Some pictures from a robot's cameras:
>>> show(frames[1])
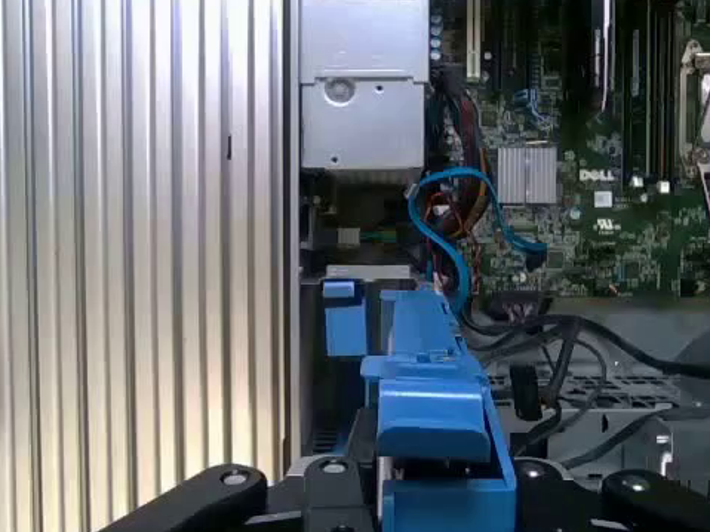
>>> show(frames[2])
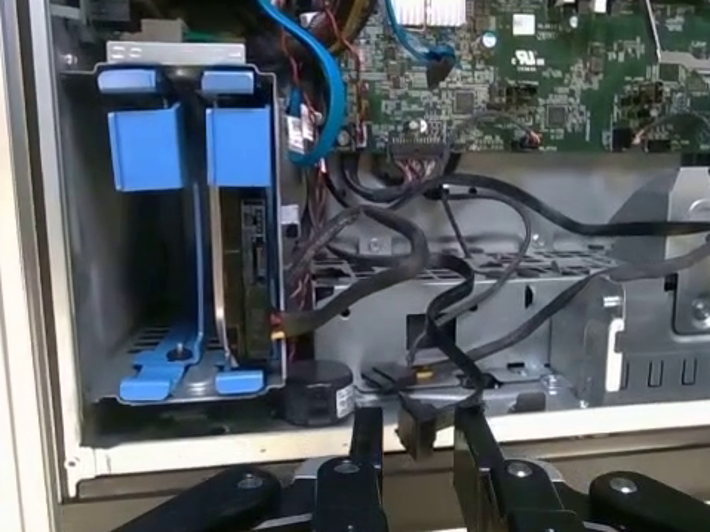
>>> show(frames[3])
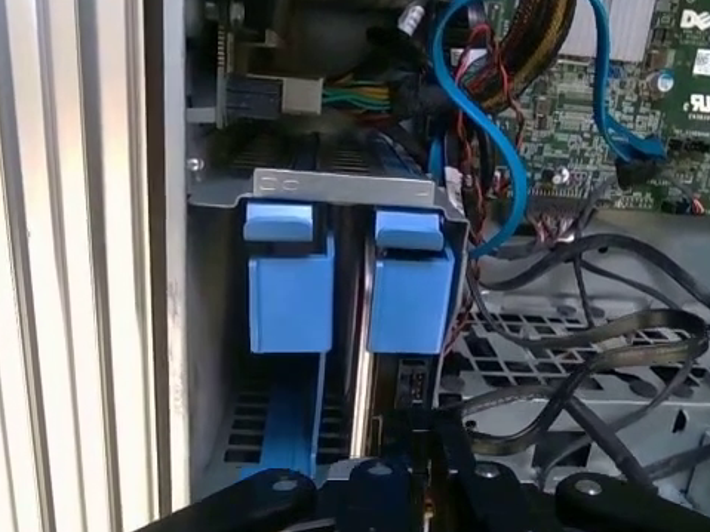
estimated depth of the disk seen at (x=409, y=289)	15 cm
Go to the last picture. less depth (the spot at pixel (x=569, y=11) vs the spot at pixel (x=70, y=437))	the spot at pixel (x=569, y=11)
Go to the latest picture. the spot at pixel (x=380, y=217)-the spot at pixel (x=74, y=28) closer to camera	the spot at pixel (x=380, y=217)
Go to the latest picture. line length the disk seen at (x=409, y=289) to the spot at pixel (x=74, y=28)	22 cm
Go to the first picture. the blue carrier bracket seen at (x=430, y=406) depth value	12 cm
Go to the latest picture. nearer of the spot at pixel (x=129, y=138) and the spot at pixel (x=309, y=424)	the spot at pixel (x=309, y=424)
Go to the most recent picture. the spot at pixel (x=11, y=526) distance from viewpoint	35 cm
